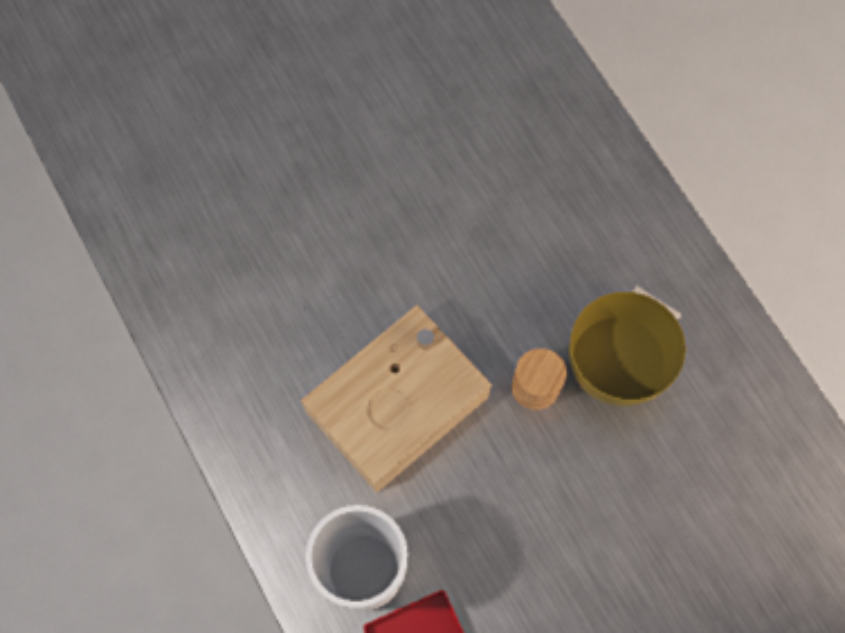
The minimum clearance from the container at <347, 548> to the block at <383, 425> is 3.9cm.
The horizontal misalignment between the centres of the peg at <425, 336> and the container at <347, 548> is 23.3cm.
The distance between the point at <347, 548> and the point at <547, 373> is 26.6cm.
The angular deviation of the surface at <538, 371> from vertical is 90 degrees.
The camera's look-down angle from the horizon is 70 degrees.
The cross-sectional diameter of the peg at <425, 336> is 1.7cm.
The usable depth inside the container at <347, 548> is 12.4cm.
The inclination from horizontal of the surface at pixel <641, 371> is 0 degrees.
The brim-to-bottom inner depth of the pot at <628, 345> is 5.2cm.
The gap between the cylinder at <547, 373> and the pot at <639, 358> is 0.9cm.
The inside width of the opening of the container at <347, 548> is 7.9cm.
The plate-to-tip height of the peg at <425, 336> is 1.6cm.
